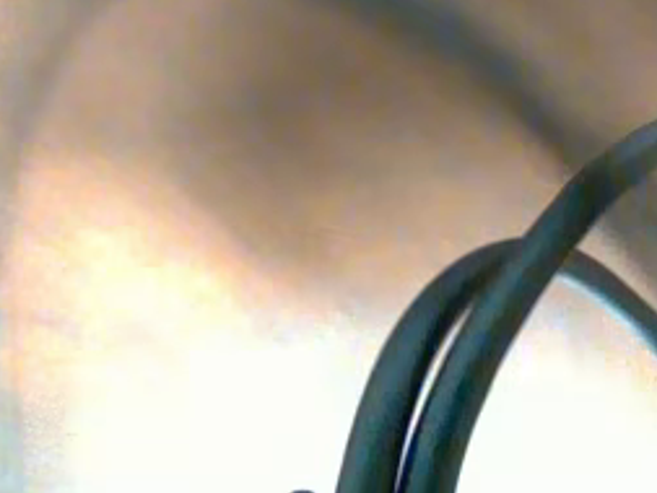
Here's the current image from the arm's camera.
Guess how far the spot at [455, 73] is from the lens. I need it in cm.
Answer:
Approximately 18.6 centimetres.
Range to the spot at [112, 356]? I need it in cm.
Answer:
It's 19.0 centimetres away.
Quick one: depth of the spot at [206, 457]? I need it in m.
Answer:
Depth: 0.188 metres.
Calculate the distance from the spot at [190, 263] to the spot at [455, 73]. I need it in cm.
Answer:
The distance is about 7.2 centimetres.
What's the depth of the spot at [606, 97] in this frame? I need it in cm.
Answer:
I'd say 18.3 centimetres.
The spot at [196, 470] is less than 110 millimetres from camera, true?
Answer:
No
